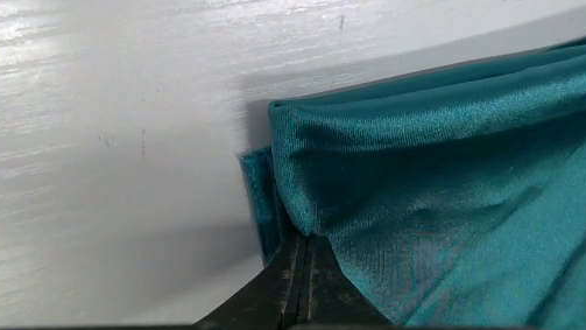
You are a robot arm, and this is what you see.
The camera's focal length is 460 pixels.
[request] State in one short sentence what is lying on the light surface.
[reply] A folded teal cloth is lying on the light surface.
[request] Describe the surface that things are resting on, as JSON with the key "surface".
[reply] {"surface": "pale, whitish surface with faint streaks"}
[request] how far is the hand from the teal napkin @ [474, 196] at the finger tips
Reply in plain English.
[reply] Around 3.0 inches, I'd say.
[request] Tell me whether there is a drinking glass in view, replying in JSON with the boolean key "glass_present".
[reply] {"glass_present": false}
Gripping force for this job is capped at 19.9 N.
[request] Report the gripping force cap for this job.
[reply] 19.9 N
